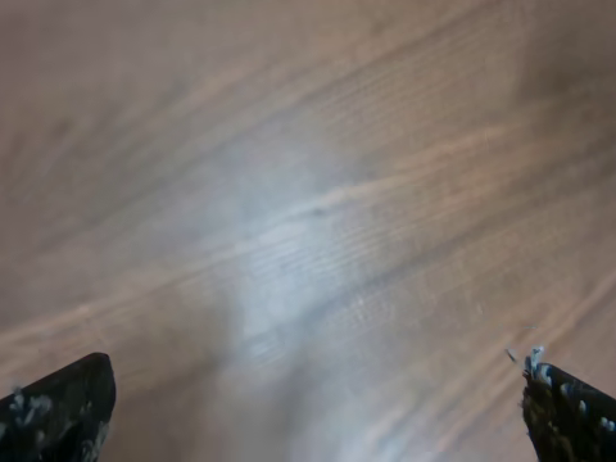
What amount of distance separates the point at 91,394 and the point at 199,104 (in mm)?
265

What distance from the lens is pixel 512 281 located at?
1.091 ft

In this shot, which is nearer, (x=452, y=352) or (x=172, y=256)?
(x=172, y=256)

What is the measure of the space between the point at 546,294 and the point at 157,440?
0.311 m

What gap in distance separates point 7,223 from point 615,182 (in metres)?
0.492

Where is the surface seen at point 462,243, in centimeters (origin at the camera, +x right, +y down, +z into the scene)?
(12.5, 1.0, 33.2)

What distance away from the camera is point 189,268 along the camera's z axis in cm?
29.1

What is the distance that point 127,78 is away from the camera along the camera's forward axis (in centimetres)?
31.1

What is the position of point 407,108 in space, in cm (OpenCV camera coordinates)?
(8.4, -10.3, 34.8)

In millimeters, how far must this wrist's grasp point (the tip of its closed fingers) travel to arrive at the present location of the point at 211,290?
208

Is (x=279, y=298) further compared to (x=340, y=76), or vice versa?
(x=340, y=76)

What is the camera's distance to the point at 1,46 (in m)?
0.300

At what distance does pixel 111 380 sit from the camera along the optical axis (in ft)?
0.319

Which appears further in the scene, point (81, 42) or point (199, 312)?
point (81, 42)

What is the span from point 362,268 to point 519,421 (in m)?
0.169

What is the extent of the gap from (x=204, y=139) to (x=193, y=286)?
10.8 centimetres

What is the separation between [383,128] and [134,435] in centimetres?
28.2

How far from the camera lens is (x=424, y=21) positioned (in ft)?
1.214

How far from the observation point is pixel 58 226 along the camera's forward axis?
11.11 inches

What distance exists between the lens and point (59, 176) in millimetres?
289

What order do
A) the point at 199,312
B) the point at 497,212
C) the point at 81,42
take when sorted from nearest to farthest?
1. the point at 199,312
2. the point at 81,42
3. the point at 497,212

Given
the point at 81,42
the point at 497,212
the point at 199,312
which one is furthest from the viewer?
the point at 497,212

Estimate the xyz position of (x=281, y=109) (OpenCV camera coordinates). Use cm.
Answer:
(-2.0, -9.5, 32.8)

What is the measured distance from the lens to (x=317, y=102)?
335mm

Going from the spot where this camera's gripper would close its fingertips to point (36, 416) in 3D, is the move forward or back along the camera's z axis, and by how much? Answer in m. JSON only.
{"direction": "back", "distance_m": 0.023}

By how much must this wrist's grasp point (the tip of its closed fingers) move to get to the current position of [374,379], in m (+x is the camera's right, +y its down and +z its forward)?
(0.044, 0.073, 0.202)

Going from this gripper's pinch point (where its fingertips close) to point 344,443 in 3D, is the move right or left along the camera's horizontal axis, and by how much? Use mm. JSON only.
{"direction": "right", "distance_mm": 22}
